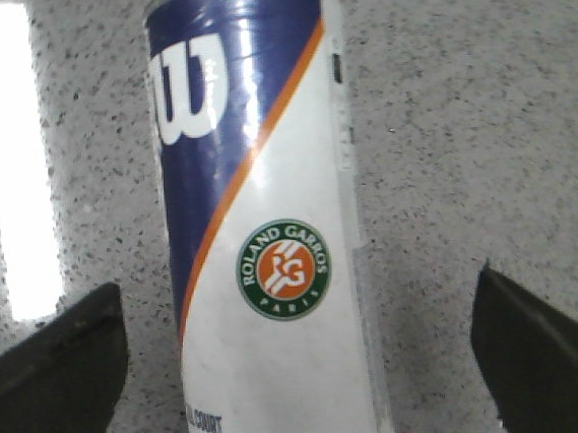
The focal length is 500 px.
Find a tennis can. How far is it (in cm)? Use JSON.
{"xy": [280, 352], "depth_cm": 14.9}
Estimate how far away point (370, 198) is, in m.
0.240
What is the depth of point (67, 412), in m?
0.087
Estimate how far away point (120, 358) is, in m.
0.108
